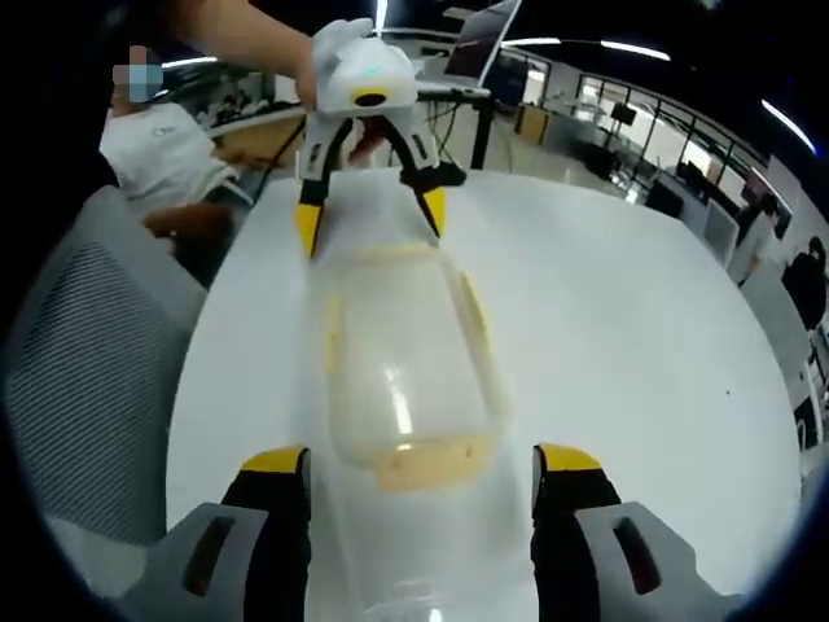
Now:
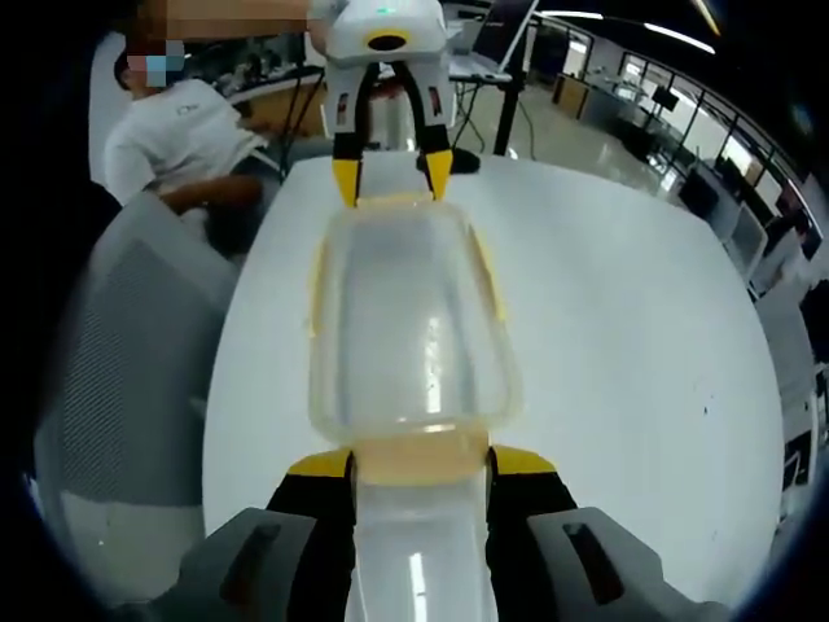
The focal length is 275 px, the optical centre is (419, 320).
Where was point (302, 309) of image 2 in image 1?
[279, 329]
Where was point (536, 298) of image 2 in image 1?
[546, 302]
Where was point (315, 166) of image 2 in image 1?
[290, 186]
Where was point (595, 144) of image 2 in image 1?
[559, 167]
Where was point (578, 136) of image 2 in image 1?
[541, 162]
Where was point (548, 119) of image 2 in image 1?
[511, 149]
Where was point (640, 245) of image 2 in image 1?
[629, 246]
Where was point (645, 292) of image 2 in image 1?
[645, 288]
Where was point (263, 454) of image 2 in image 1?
hidden
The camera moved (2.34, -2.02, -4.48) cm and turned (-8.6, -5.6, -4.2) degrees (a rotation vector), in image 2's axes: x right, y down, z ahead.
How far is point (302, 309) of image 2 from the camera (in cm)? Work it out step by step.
In image 1: (279, 329)
Lens distortion: too large to triangulate
Depth by eye ≈ 25.4 cm
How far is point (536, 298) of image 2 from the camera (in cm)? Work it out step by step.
In image 1: (546, 302)
Lens distortion: too large to triangulate
Depth by eye ≈ 27.0 cm
